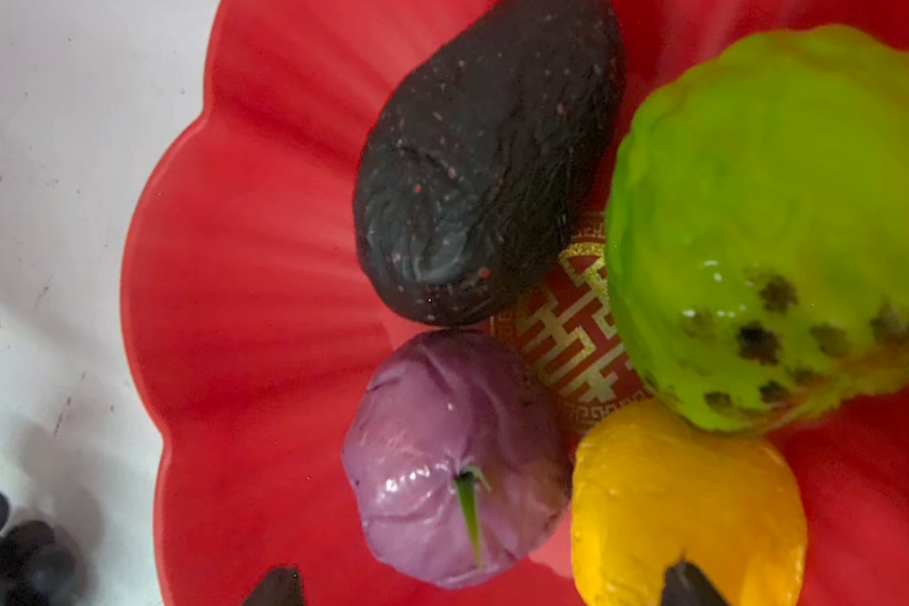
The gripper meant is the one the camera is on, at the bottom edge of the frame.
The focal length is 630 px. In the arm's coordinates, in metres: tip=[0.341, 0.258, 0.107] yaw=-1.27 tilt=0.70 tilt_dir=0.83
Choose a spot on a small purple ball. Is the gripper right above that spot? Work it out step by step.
Small purple ball: pixel (454, 459)
Going straight down, the gripper lands at: (566, 504)
Gap right in the image ≈ -0.021 m
Gap up in the image ≈ 0.011 m
Image right, in the arm's axes = (cos(yaw), sin(yaw)) = (cos(-1.27), sin(-1.27)) = (0.296, -0.955)
Image up, in the arm's axes = (-sin(yaw), cos(yaw)) = (0.955, 0.296)
Move = gap right × image right + gap up × image up = -0.021 × (0.296, -0.955) + 0.011 × (0.955, 0.296) = (0.004, 0.023) m
New position = tip + move = (0.341, 0.258) + (0.004, 0.023) = (0.345, 0.281) m
Distance to move = √(0.004² + 0.023²) = 0.023 m
Lined up (within 0.02 m)? 0.023 ≥ 0.02, so no
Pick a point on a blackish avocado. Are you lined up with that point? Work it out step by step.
Blackish avocado: pixel (484, 170)
Going straight down, the gripper lands at: (566, 504)
Gap right in the image ≈ -0.013 m
Gap up in the image ≈ 0.070 m
Image right, in the arm's axes = (cos(yaw), sin(yaw)) = (cos(-1.27), sin(-1.27)) = (0.296, -0.955)
Image up, in the arm's axes = (-sin(yaw), cos(yaw)) = (0.955, 0.296)
Move = gap right × image right + gap up × image up = -0.013 × (0.296, -0.955) + 0.070 × (0.955, 0.296) = (0.063, 0.033) m
New position = tip + move = (0.341, 0.258) + (0.063, 0.033) = (0.404, 0.291) m
Distance to move = √(0.063² + 0.033²) = 0.071 m
Lined up (within 0.02 m)? 0.071 ≥ 0.02, so no
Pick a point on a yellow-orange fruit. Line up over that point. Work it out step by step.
Yellow-orange fruit: pixel (678, 511)
Going straight down, the gripper lands at: (566, 504)
Gap right in the image ≈ 0.026 m
Gap up in the image ≈ 0.002 m
Image right, in the arm's axes = (cos(yaw), sin(yaw)) = (cos(-1.27), sin(-1.27)) = (0.296, -0.955)
Image up, in the arm's axes = (-sin(yaw), cos(yaw)) = (0.955, 0.296)
Move = gap right × image right + gap up × image up = 0.026 × (0.296, -0.955) + 0.002 × (0.955, 0.296) = (0.010, -0.024) m
New position = tip + move = (0.341, 0.258) + (0.010, -0.024) = (0.351, 0.234) m
Distance to move = √(0.010² + (-0.024)²) = 0.026 m
Lined up already (within 0.02 m)? 0.026 ≥ 0.02, so no
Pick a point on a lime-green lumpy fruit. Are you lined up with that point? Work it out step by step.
Lime-green lumpy fruit: pixel (815, 228)
Going straight down, the gripper lands at: (566, 504)
Gap right in the image ≈ 0.050 m
Gap up in the image ≈ 0.051 m
Image right, in the arm's axes = (cos(yaw), sin(yaw)) = (cos(-1.27), sin(-1.27)) = (0.296, -0.955)
Image up, in the arm's axes = (-sin(yaw), cos(yaw)) = (0.955, 0.296)
Move = gap right × image right + gap up × image up = 0.050 × (0.296, -0.955) + 0.051 × (0.955, 0.296) = (0.064, -0.033) m
New position = tip + move = (0.341, 0.258) + (0.064, -0.033) = (0.405, 0.225) m
Distance to move = √(0.064² + (-0.033)²) = 0.072 m
Lined up (within 0.02 m)? 0.072 ≥ 0.02, so no
